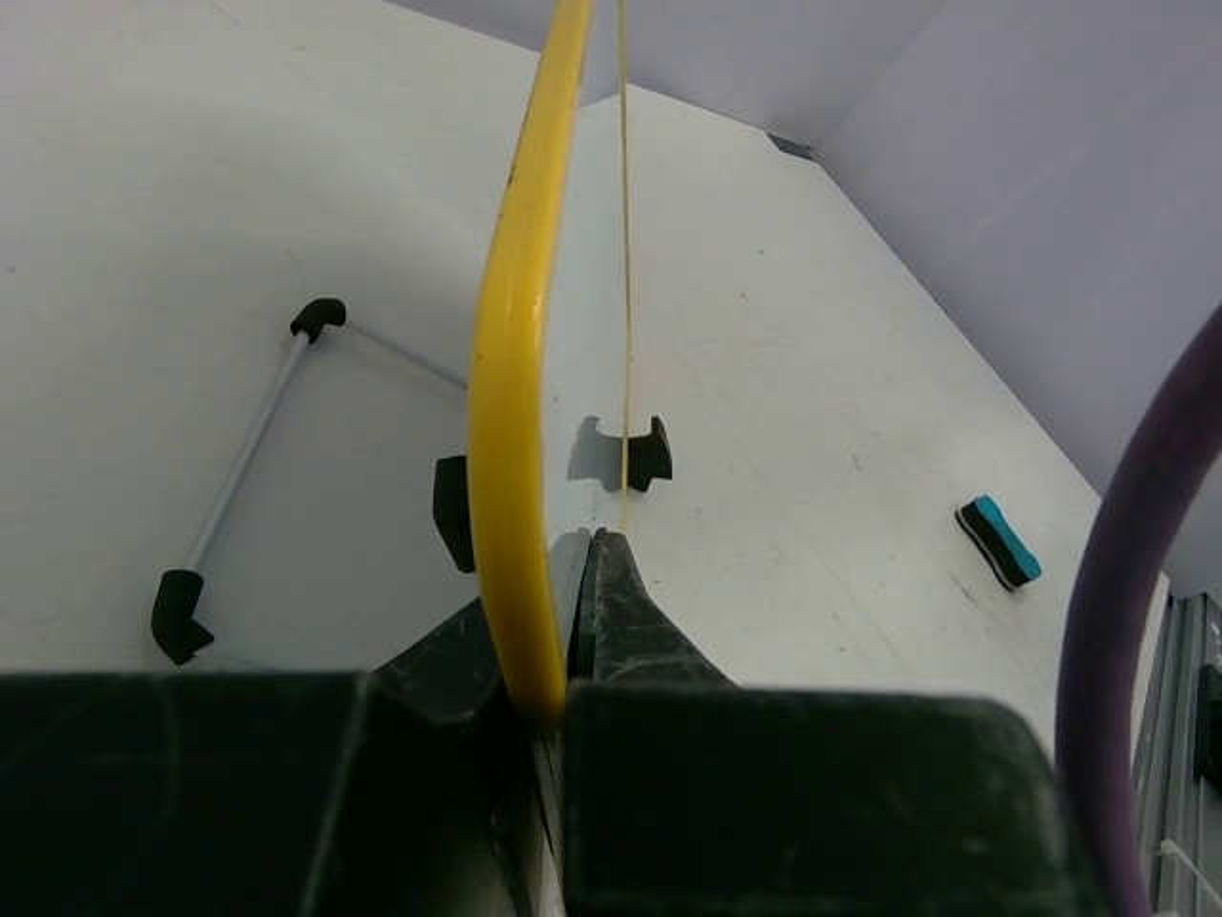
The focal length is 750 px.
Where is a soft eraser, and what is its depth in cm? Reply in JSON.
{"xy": [982, 520], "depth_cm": 56.8}
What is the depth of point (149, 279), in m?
0.263
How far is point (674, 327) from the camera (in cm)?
47.3
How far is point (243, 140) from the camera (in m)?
0.329
